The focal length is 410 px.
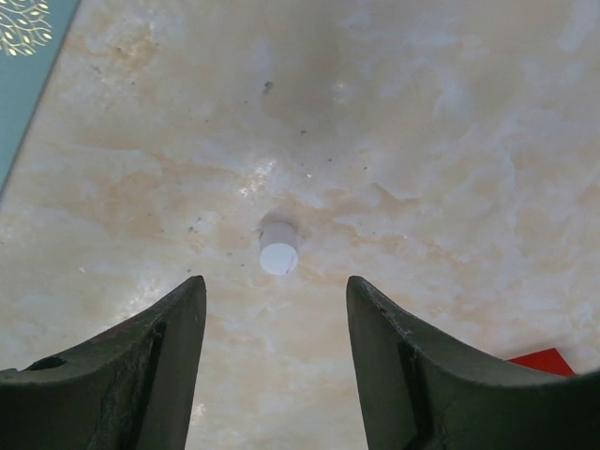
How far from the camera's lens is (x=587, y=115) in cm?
19.6

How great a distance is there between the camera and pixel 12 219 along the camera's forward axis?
7.96 inches

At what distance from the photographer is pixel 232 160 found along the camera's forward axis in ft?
0.64

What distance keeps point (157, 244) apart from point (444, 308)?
0.18 metres

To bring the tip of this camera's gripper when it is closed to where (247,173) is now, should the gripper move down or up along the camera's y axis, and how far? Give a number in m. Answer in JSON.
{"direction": "up", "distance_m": 0.047}

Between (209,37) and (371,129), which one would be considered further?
(371,129)

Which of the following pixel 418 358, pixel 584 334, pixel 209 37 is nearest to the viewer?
pixel 418 358

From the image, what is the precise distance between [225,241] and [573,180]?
0.607ft

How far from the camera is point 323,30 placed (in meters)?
0.17

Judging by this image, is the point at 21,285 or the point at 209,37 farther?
the point at 21,285

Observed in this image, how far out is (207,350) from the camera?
0.26 metres

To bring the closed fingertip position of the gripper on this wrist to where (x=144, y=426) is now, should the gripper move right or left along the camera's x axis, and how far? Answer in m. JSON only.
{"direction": "left", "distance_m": 0.022}

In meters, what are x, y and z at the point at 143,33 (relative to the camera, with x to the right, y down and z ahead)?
(-0.064, -0.079, 0.164)

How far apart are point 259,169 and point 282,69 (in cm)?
4.8

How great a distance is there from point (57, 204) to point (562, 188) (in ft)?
0.86

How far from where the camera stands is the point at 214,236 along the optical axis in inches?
8.50

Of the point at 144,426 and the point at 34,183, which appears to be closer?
the point at 144,426

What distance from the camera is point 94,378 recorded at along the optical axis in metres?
0.06

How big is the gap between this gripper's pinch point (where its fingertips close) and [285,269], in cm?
5.6

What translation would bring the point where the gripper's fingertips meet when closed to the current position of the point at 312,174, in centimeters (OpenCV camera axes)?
(1.5, -4.6, 5.3)

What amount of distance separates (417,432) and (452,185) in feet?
0.52

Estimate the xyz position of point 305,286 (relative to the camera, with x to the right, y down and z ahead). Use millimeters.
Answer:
(3, 36, 237)

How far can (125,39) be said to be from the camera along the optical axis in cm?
16.5

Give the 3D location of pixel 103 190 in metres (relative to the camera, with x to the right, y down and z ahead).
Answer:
(-0.098, -0.017, 0.198)

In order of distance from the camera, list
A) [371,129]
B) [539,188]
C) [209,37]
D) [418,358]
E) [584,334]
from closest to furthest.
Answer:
[418,358] < [209,37] < [371,129] < [539,188] < [584,334]

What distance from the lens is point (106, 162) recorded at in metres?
0.19

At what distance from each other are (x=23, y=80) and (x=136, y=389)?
15.8 cm
